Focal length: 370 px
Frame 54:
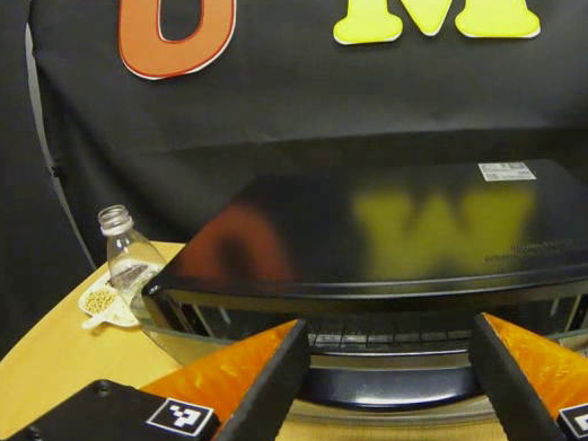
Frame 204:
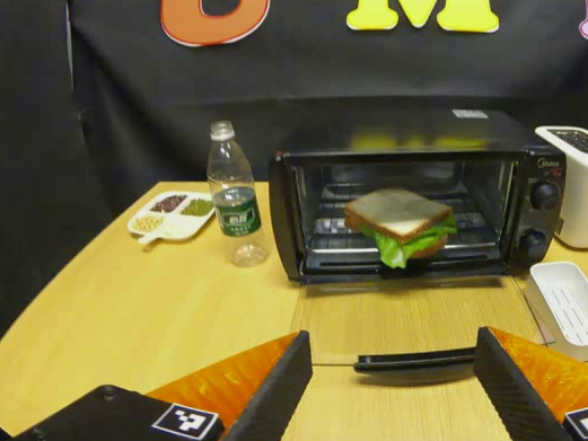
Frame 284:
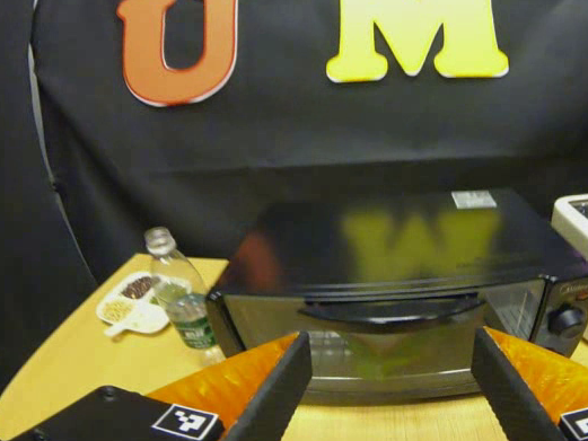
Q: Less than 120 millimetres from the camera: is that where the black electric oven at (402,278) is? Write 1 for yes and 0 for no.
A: 0
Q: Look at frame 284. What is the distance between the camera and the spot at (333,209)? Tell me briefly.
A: About 406 millimetres.
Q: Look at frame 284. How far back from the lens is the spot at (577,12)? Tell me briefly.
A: Around 424 millimetres.
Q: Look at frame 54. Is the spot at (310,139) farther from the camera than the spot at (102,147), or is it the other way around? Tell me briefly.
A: the spot at (102,147)
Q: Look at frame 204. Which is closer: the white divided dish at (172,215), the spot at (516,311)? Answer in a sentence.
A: It's the spot at (516,311).
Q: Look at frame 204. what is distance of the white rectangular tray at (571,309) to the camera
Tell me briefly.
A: Somewhere near 312 millimetres.
